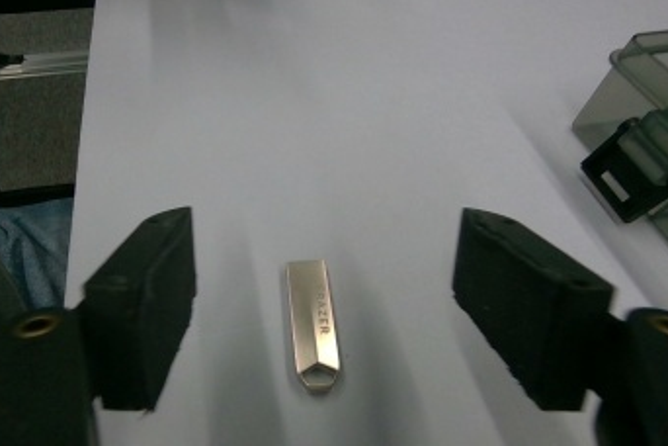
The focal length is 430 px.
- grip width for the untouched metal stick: 1.2 cm
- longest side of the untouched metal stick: 3.9 cm
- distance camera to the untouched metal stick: 12.3 cm
